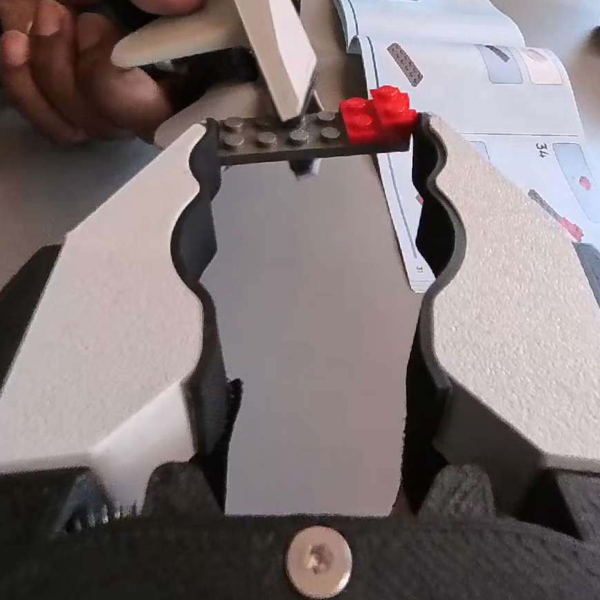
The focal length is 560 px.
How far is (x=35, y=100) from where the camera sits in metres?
0.23

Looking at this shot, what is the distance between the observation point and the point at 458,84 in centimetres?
30.1

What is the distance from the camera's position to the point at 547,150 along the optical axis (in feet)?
0.97

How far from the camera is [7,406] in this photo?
0.07 meters

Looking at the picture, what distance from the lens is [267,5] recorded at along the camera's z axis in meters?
0.14

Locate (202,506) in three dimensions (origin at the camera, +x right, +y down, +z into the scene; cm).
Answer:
(-1.0, 2.0, 6.4)

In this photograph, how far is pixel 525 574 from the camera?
0.06 meters

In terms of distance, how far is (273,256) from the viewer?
242mm

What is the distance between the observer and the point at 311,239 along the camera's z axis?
0.820 feet

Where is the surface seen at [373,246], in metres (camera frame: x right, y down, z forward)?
(0.034, -0.027, 0.252)

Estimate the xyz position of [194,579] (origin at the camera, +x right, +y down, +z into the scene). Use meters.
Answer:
(-0.009, 0.023, 0.056)

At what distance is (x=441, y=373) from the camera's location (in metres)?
0.08
